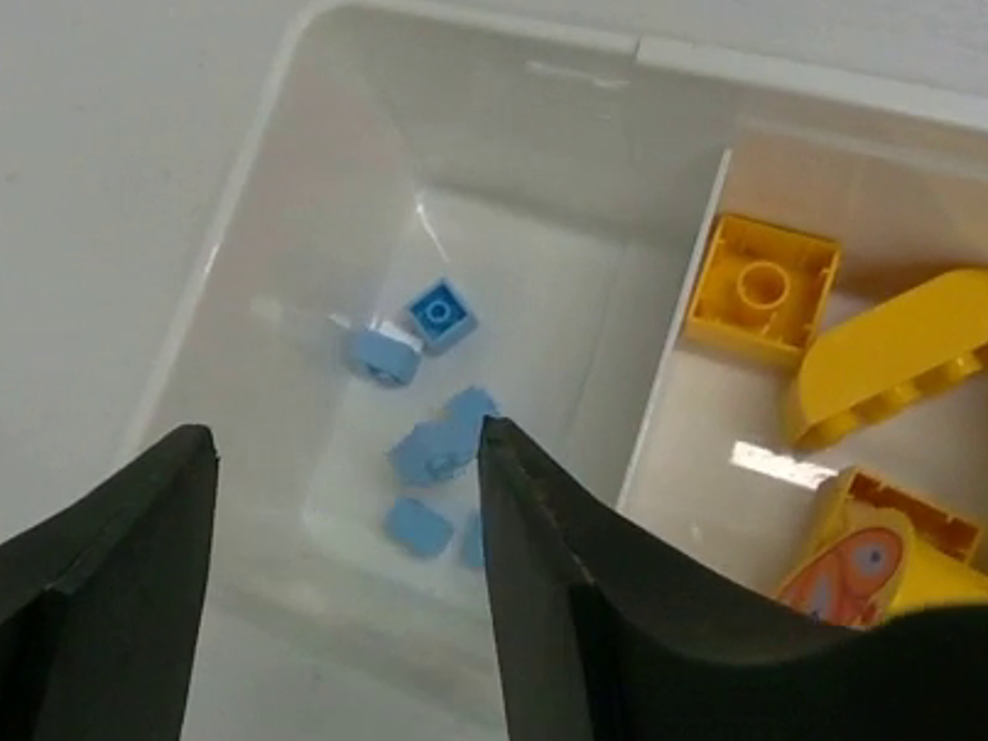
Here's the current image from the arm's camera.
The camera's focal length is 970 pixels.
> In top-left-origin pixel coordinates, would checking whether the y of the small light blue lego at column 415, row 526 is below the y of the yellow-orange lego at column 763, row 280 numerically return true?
no
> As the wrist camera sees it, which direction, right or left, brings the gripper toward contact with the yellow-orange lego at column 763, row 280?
right
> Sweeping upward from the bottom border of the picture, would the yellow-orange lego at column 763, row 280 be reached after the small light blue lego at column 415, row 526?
yes
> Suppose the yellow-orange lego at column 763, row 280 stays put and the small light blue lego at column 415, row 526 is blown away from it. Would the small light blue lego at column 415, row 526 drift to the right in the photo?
no
